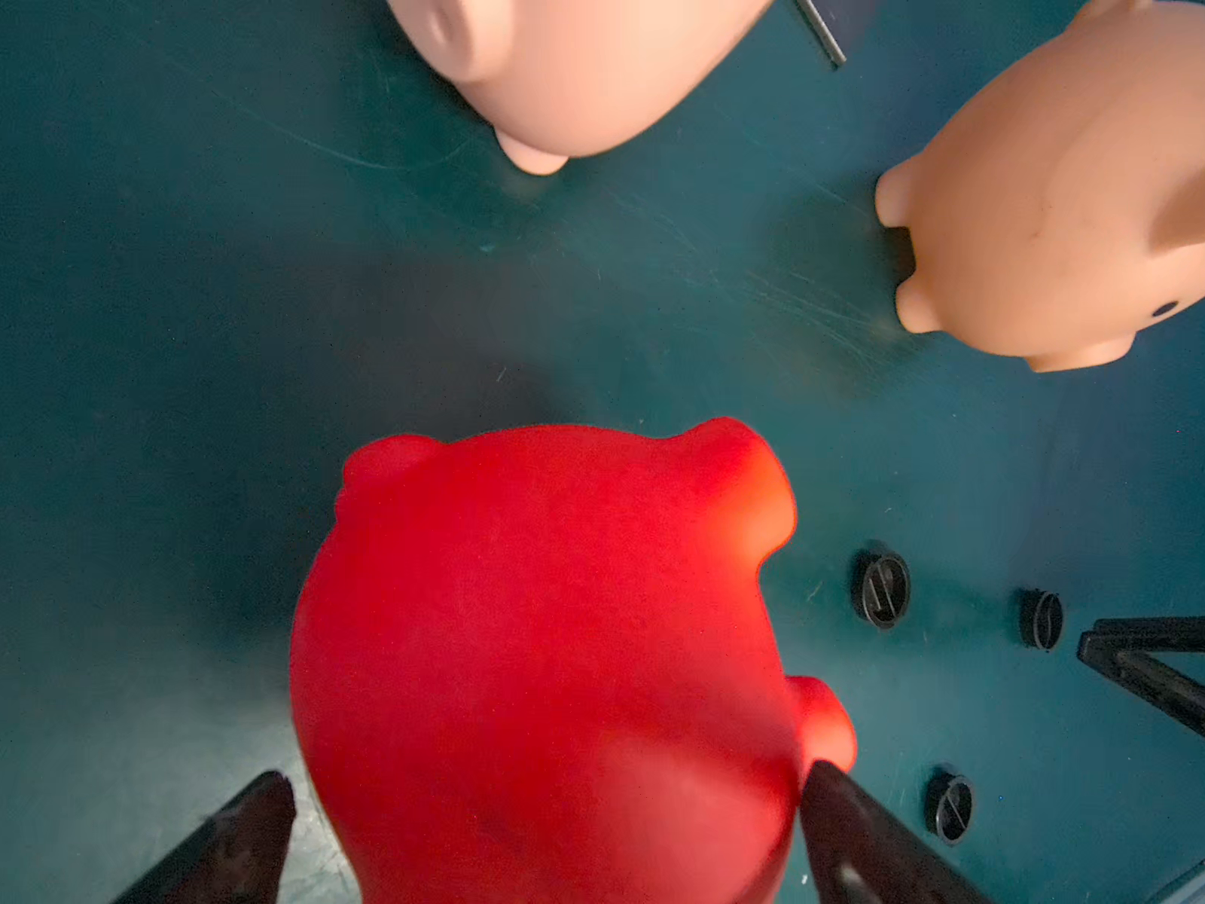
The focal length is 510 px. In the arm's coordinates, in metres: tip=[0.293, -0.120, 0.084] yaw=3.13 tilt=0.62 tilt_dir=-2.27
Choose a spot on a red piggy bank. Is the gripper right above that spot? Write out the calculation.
Red piggy bank: at (562, 736)
Where the gripper would land: (543, 753)
Gap right in the image: about -0.005 m (as if seen from straight overhead; perspective puts the point's pixel right of the landing spot)
Gap up in the image: about 0.012 m
Image right, in the arm's axes = (cos(yaw), sin(yaw)) = (cos(3.13), sin(3.13)) = (-1.000, 0.012)
Image up, in the arm's axes = (-sin(yaw), cos(yaw)) = (-0.012, -1.000)
Move = gap right * image right + gap up * image up = -0.005 * (-1.000, 0.012) + 0.012 * (-0.012, -1.000) = (0.005, -0.012) m
Target = tip + move = (0.293, -0.120) + (0.005, -0.012) = (0.298, -0.132) m
Length of the move = sqrt(0.005^2 + (-0.012)^2) = 0.013 m
Lined up (within 0.02 m)? 0.013 < 0.02, so yes
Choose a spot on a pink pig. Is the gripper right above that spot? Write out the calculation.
Pink pig: at (1084, 202)
Where the gripper would land: (543, 753)
Gap right in the image: about 0.199 m
Gap up in the image: about 0.134 m
Image right, in the arm's axes = (cos(yaw), sin(yaw)) = (cos(3.13), sin(3.13)) = (-1.000, 0.012)
Image up, in the arm's axes = (-sin(yaw), cos(yaw)) = (-0.012, -1.000)
Move = gap right * image right + gap up * image up = 0.199 * (-1.000, 0.012) + 0.134 * (-0.012, -1.000) = (-0.201, -0.132) m
Target = tip + move = (0.293, -0.120) + (-0.201, -0.132) = (0.092, -0.252) m
Length of the move = sqrt((-0.201)^2 + (-0.132)^2) = 0.240 m
Lined up (within 0.02 m)? 0.240 >= 0.02, so no
